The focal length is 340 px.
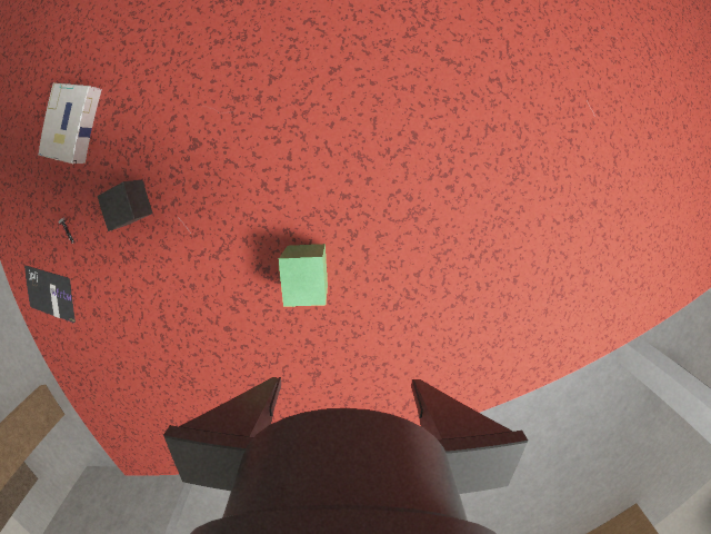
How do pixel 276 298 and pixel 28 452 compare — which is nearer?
pixel 276 298

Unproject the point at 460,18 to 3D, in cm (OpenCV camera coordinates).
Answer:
(8.9, -21.0, 22.3)

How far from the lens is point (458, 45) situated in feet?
0.757

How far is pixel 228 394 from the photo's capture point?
31.2 centimetres

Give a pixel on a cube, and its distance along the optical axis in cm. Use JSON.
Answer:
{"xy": [124, 204], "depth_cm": 22.4}

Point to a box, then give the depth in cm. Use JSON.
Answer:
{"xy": [69, 122], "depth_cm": 20.9}

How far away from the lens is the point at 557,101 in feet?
0.804

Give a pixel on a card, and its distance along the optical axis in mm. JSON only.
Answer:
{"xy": [50, 293], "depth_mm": 272}

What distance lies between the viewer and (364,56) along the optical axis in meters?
0.232

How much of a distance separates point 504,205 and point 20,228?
1.679ft

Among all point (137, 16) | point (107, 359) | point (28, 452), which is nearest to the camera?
point (137, 16)

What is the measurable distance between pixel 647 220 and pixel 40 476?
3.104 m

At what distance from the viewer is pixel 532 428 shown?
3.939 ft

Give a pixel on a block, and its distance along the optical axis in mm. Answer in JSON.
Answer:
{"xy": [303, 275], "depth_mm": 237}

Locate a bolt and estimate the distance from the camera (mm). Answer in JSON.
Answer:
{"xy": [66, 228], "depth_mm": 250}

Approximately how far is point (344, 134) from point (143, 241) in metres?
0.201

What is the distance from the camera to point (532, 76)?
23.8 centimetres

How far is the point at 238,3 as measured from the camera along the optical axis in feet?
0.695

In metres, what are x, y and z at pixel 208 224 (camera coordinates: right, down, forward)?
(-0.123, -0.036, 0.264)

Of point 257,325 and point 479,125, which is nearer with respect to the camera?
point 479,125

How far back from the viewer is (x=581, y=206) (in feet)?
0.897

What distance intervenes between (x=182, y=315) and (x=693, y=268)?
631mm
